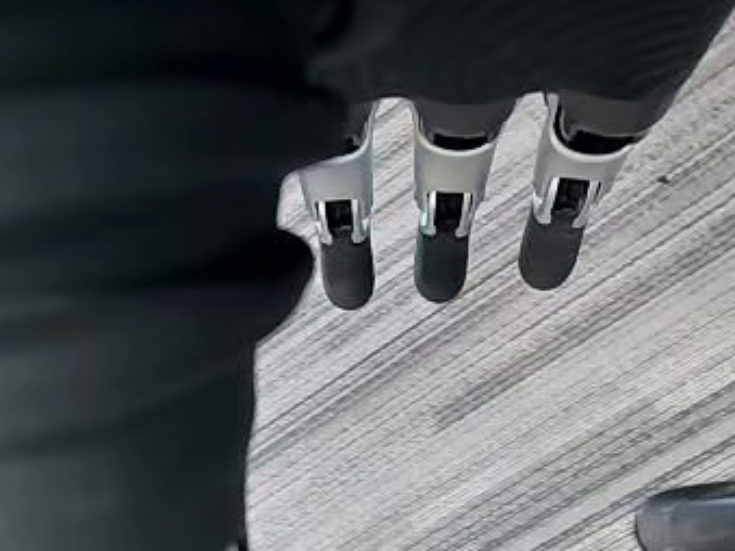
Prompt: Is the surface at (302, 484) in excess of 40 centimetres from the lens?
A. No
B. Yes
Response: B. Yes

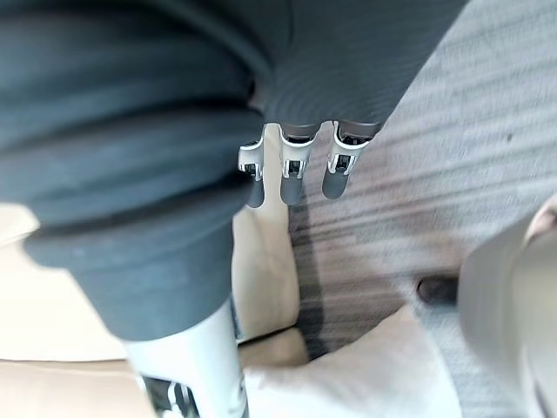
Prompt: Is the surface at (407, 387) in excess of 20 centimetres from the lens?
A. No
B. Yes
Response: B. Yes

